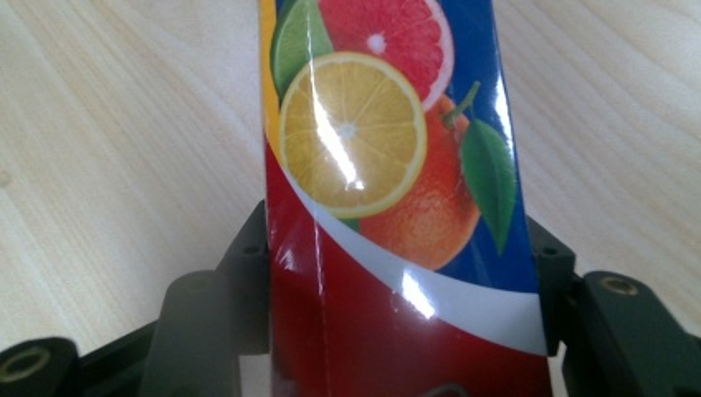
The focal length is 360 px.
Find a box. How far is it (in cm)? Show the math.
Pixel: (407, 303)
Endpoints: (266, 202), (519, 193)
Apparent size = sqrt((519 - 266)**2 + (202 - 193)**2) = 253 px
Physical size ~ 5.1 cm
Depth = focal length * physical size / apparent size = 360 * 5.1 / 253 = 7.3 cm
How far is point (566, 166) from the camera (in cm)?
11.7
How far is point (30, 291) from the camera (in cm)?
12.4
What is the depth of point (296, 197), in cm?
7.3
